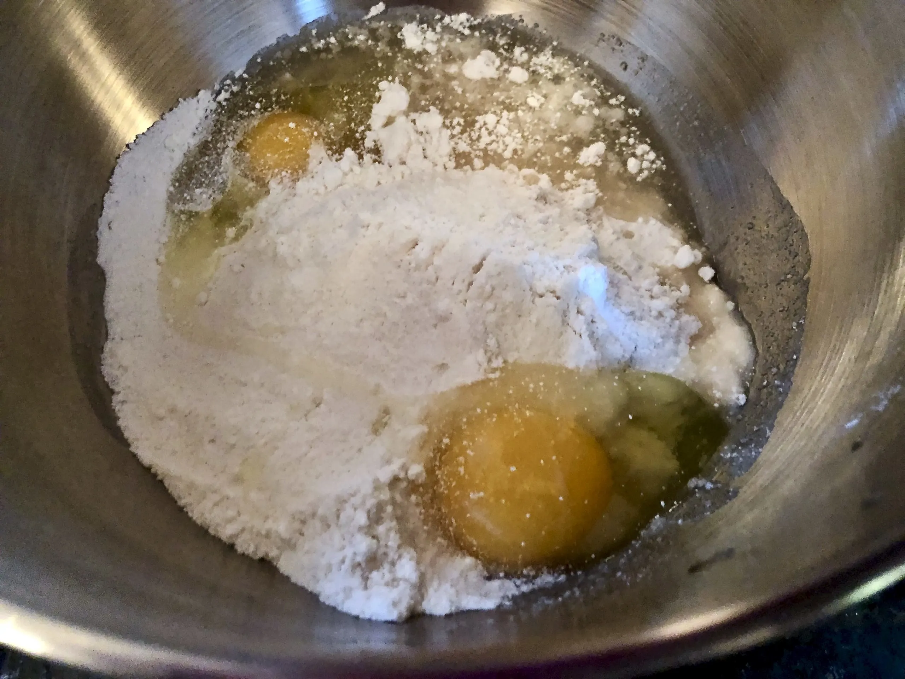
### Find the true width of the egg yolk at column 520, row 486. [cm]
Approx. 3.9 cm

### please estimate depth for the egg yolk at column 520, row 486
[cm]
Approx. 18.9 cm

